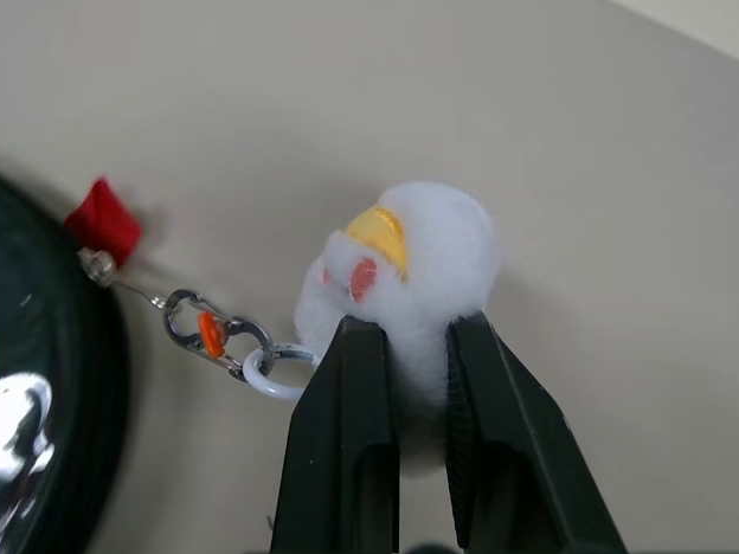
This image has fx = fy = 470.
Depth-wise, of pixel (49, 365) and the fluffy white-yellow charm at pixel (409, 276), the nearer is the fluffy white-yellow charm at pixel (409, 276).
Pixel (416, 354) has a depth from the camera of 0.078 m.
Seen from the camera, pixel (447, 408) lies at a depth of 0.077 m.
